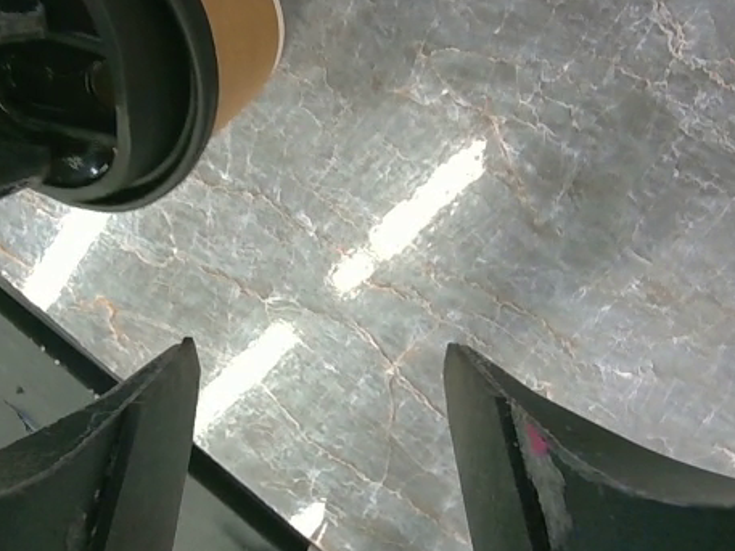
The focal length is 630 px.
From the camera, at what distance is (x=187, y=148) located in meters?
0.18

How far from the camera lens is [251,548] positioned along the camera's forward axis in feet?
1.33

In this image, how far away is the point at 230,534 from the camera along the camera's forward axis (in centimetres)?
40.5

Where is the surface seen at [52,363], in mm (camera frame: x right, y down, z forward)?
(-192, 54, 371)

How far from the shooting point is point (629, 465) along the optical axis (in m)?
0.08

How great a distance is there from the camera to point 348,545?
15.05 inches

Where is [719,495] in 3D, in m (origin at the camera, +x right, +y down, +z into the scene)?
(0.035, 0.022, 0.065)

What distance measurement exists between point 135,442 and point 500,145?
0.19 m

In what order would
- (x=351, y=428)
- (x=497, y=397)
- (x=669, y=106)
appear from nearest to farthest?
(x=497, y=397)
(x=669, y=106)
(x=351, y=428)

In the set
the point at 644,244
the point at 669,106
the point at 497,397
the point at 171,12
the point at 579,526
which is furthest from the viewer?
the point at 644,244

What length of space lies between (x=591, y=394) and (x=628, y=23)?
0.518 ft

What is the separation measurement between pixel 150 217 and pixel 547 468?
0.26 meters

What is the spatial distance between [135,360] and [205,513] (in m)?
0.12

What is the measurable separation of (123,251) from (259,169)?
0.311 feet

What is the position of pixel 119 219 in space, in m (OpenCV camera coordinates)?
(-0.124, -0.028, 0.308)

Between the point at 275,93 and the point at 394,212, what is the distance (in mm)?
70

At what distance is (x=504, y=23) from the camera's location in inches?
8.90

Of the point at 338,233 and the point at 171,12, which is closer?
the point at 171,12

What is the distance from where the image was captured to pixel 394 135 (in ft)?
0.84

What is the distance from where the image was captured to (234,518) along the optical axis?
398mm

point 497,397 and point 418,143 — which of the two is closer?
point 497,397

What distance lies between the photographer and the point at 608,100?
0.755 ft

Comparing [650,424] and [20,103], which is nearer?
[20,103]
